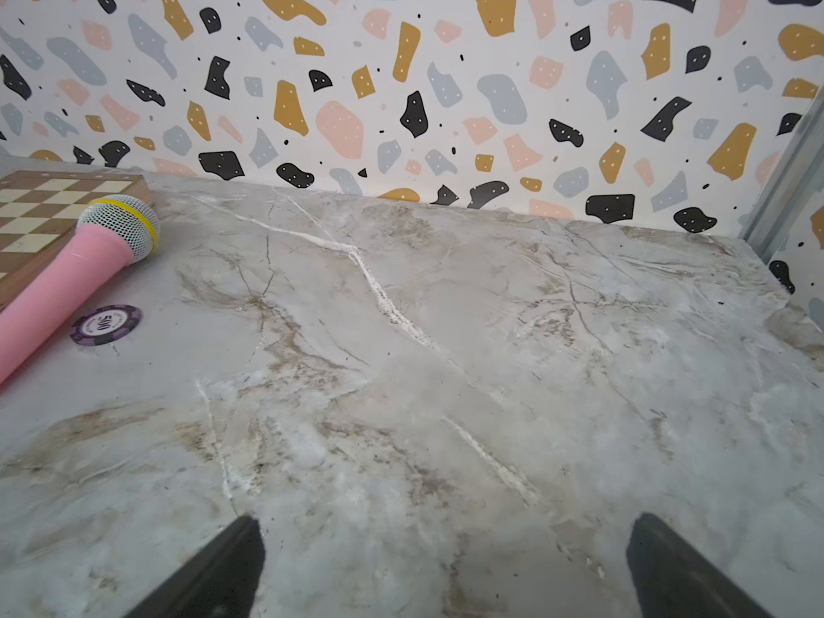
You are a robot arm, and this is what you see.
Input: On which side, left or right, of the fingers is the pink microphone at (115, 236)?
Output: left
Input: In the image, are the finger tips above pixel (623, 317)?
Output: no
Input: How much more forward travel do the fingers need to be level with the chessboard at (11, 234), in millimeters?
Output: approx. 222 mm
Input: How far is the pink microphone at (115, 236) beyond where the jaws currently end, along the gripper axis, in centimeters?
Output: approx. 22.2 cm
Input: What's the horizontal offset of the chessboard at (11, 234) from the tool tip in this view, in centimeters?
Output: 33.8 cm left
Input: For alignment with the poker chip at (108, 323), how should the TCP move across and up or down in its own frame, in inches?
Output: 9.5 in left; 1.3 in down
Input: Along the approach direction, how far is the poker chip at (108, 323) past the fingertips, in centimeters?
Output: approx. 17.3 cm
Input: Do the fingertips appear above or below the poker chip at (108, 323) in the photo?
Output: below
